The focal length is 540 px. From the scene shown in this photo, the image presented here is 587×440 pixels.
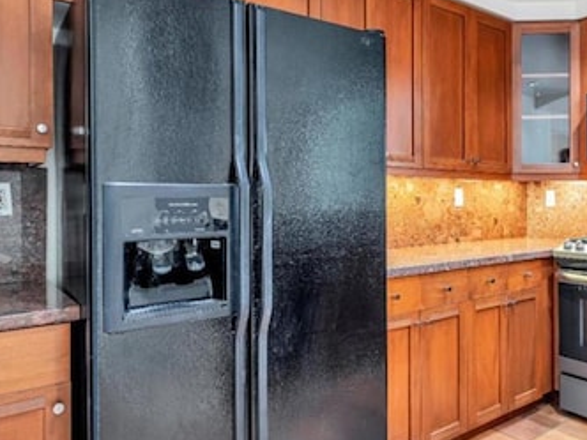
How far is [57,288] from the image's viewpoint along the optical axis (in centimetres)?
199

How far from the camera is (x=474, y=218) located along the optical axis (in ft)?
11.2

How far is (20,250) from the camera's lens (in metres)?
2.14

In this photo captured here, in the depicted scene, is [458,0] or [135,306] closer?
[135,306]

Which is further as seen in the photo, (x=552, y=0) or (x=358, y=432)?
(x=552, y=0)

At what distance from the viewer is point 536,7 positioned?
316cm

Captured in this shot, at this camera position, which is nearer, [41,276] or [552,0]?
[41,276]

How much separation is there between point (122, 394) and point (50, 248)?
788 mm

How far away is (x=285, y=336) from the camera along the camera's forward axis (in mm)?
1811

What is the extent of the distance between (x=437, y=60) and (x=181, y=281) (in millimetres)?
1930

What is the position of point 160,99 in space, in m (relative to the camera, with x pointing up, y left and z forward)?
(0.34, 0.36, 1.60)

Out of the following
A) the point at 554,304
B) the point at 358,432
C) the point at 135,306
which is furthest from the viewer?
the point at 554,304

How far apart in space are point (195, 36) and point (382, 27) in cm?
128

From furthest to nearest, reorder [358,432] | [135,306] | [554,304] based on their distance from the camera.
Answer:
1. [554,304]
2. [358,432]
3. [135,306]

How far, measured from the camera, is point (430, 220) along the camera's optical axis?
3.19 m

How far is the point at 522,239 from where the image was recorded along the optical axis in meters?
3.52

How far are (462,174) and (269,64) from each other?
64.6 inches

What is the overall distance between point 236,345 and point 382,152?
0.85 metres

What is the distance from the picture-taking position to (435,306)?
240 centimetres

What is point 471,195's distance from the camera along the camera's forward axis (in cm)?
338

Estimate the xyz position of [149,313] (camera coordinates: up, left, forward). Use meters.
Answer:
(-0.26, 0.38, 1.61)

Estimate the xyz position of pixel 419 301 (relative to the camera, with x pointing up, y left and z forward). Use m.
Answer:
(-0.36, -0.57, 2.34)

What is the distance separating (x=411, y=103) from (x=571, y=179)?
4.03 ft
